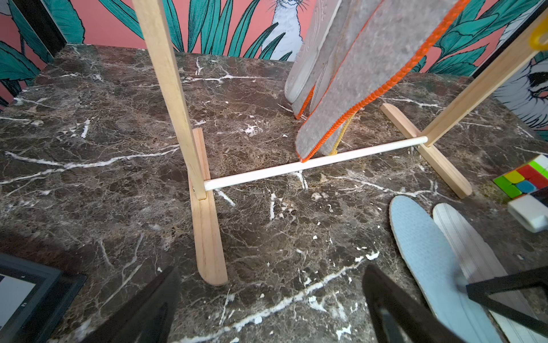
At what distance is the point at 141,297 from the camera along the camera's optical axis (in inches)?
2.93

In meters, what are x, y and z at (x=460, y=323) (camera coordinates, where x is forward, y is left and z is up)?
(0.221, -0.220, -0.170)

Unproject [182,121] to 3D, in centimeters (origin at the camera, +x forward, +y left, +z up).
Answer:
(15.6, 7.1, 3.4)

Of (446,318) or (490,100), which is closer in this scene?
(446,318)

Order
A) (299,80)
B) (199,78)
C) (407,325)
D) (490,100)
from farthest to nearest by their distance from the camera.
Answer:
(490,100)
(199,78)
(299,80)
(407,325)

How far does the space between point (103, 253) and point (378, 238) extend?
1.136ft

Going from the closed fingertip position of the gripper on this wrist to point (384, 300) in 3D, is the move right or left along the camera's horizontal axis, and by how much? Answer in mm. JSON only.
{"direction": "right", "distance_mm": 47}

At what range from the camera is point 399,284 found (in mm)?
242

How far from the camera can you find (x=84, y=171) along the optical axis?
26.8 centimetres

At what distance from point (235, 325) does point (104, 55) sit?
21.58 inches

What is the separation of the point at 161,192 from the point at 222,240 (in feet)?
0.351

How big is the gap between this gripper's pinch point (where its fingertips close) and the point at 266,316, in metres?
0.149

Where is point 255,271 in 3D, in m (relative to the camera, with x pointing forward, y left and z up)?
(0.228, 0.016, -0.117)

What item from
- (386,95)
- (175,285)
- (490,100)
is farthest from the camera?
(490,100)

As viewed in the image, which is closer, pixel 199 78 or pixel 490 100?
pixel 199 78

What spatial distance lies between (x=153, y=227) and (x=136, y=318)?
20.0cm

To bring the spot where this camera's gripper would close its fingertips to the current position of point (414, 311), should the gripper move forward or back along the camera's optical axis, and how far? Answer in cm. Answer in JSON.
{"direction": "back", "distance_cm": 3.1}

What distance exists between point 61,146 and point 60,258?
0.540 feet

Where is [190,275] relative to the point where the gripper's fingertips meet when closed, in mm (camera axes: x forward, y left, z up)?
(122, 88, -65)

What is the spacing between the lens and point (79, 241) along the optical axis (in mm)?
221

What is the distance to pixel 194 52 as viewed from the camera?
19.89 inches

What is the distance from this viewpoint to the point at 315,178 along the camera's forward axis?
313 millimetres

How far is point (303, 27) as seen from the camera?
1.613ft

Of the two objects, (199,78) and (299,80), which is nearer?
(299,80)

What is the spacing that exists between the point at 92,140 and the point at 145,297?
32.9 cm

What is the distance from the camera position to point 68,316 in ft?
0.606

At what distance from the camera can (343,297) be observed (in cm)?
22.5
